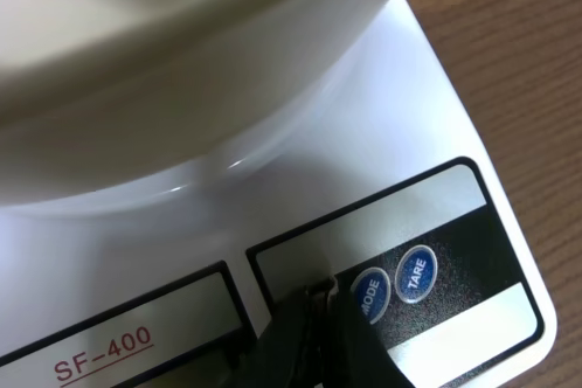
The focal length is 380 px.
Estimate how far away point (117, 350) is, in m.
0.092
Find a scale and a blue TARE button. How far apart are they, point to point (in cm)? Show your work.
Scale: at (373, 208), depth ≈ 10.4 cm
Blue TARE button: at (417, 265), depth ≈ 10.4 cm
Gap across the image ≈ 2.0 cm
Depth gap = 10.4 - 10.4 = 0.0 cm
Straight-line distance = √(gap across the image² + depth gap²) = √(2.0² + 0.0²) = 2.0 cm
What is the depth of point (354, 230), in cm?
10.2
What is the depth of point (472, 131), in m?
0.110
